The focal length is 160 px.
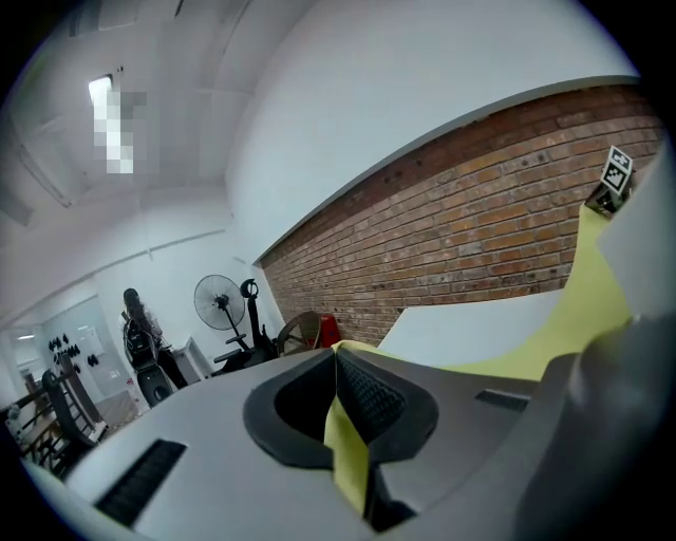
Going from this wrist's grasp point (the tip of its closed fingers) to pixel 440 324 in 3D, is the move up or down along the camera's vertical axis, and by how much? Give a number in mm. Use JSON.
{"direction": "down", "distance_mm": 138}

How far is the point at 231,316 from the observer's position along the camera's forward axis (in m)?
2.08

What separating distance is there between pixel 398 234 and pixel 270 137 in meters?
1.38

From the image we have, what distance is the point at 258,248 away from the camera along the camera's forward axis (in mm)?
2036

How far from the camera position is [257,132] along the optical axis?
1244 millimetres

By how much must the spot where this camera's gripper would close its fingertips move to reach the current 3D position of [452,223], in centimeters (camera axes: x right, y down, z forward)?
(55.9, -28.2, 54.2)

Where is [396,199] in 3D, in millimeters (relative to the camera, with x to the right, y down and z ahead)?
(340, -397, 806)

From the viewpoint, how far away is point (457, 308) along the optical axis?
1.742 feet

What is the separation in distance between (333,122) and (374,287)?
3.586ft

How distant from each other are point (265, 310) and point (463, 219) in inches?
112.40

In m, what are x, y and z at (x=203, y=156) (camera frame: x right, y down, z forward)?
(-1.989, -1.728, 1.689)

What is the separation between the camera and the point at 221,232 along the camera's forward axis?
234.7cm

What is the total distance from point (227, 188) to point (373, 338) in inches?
126.42

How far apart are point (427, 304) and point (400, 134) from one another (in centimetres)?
90.5

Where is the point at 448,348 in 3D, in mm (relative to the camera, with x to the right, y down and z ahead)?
(325, 222, 375)

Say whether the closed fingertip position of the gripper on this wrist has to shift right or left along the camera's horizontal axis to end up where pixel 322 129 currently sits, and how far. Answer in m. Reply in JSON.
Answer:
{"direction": "left", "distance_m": 0.082}

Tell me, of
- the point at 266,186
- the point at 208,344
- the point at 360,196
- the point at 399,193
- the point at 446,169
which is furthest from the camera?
the point at 208,344

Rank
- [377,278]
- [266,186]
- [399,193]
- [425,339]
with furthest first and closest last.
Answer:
[266,186], [377,278], [399,193], [425,339]

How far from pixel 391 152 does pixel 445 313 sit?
2.380 feet

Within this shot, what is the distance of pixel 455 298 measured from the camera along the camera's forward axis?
73.9cm

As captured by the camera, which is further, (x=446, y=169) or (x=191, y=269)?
(x=191, y=269)

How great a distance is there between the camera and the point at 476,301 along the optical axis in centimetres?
66.1

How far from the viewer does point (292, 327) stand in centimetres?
155.6

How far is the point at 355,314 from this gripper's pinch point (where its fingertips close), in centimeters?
128.6

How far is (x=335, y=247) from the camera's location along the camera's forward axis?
4.122 feet

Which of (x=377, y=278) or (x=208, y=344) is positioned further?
(x=208, y=344)
